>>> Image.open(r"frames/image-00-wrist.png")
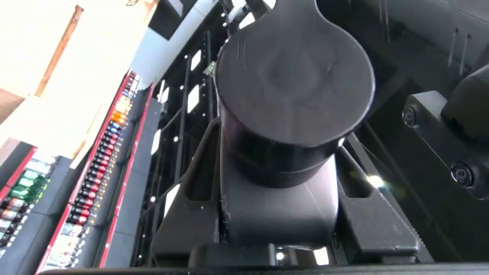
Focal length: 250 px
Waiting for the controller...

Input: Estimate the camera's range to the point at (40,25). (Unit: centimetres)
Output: 60.1 cm
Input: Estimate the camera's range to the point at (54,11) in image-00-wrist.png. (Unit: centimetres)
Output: 58.5 cm
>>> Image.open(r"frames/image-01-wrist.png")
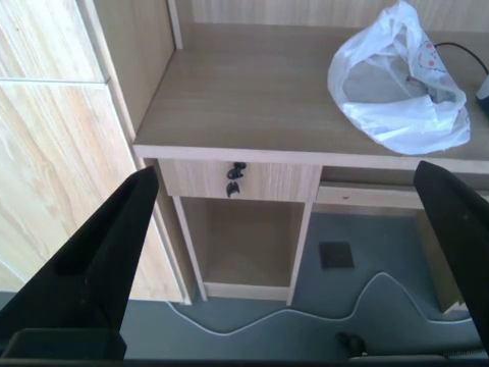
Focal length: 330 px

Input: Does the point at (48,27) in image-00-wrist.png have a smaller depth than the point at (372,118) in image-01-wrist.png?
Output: no
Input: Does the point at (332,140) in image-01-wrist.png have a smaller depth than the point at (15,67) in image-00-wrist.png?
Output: yes
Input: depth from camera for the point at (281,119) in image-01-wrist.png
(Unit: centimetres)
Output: 57.9 cm
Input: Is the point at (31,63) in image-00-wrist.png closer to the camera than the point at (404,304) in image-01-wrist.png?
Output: yes
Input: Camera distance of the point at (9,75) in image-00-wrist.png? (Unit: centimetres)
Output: 66.1 cm
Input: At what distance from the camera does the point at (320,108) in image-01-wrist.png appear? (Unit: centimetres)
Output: 59.8 cm
